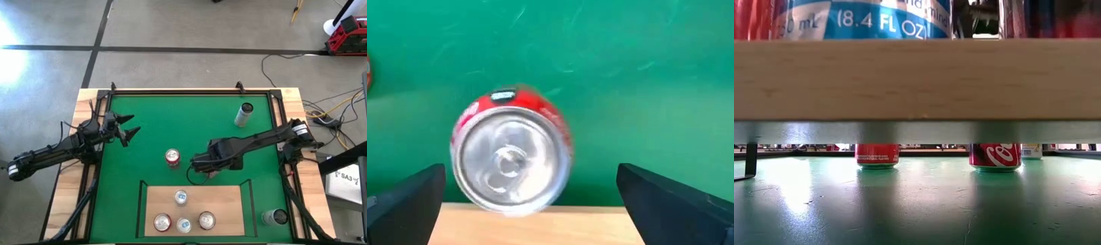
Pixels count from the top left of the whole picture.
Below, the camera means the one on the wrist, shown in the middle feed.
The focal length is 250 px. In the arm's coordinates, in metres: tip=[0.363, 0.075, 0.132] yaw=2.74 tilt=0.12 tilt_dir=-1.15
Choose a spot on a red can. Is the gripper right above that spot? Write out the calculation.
Red can: pixel (510, 163)
Spot straight below the gripper: (538, 168)
Offset right in the image ≈ -0.013 m
Offset up in the image ≈ 0.003 m
Image right, in the arm's axes = (cos(yaw), sin(yaw)) = (cos(2.74), sin(2.74)) = (-0.920, 0.391)
Image up, in the arm's axes = (-sin(yaw), cos(yaw)) = (-0.391, -0.920)
Move = offset right × image right + offset up × image up = -0.013 × (-0.920, 0.391) + 0.003 × (-0.391, -0.920) = (0.011, -0.008) m
New position = tip + move = (0.363, 0.075) + (0.011, -0.008) = (0.374, 0.067) m
Length of the move = √(0.011² + (-0.008)²) = 0.014 m
Lined up (within 0.02 m)? 0.014 < 0.02, so yes
